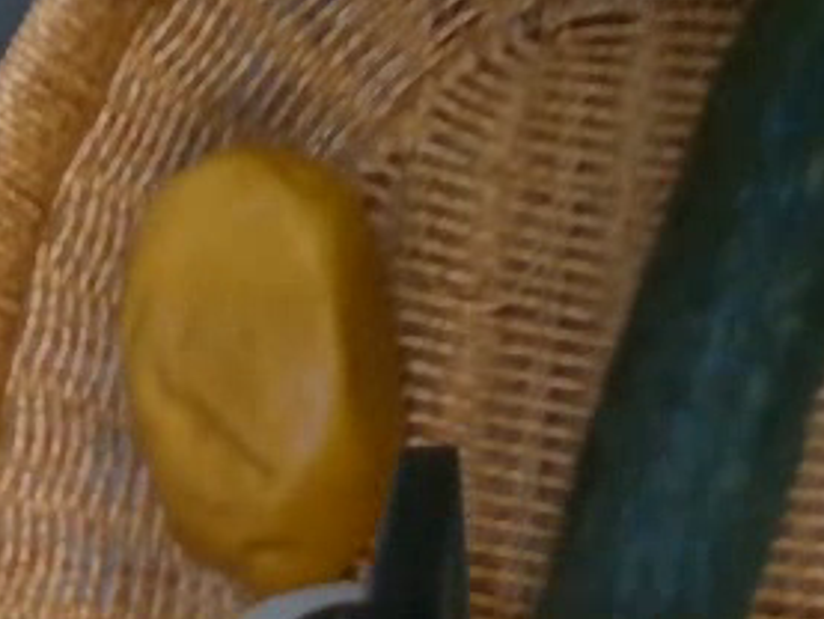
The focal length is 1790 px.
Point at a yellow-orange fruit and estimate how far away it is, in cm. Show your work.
Location: (257, 367)
Opposite edges: (126, 391), (397, 349)
Apparent span = sqrt((397 - 126)**2 + (391 - 349)**2) = 274 px
True span ~ 5.5 cm
Depth = focal length * true span / apparent span = 1790 * 5.5 / 274 = 35.9 cm
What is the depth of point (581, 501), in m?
0.331
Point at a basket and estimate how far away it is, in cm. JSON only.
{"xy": [462, 7], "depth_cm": 40.6}
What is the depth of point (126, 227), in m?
0.392
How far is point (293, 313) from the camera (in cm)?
35.0
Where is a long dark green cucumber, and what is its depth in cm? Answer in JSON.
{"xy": [757, 278], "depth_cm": 33.5}
